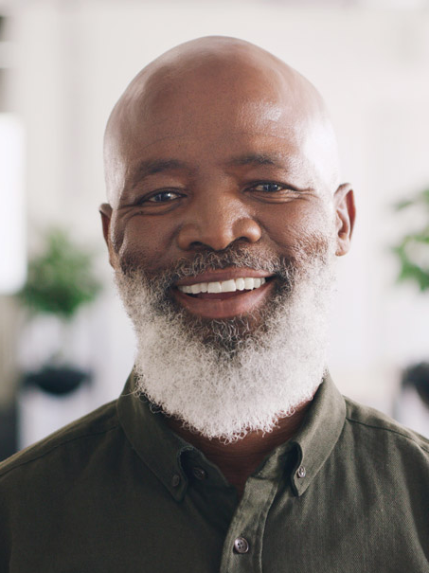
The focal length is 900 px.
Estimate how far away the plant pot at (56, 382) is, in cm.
530.1
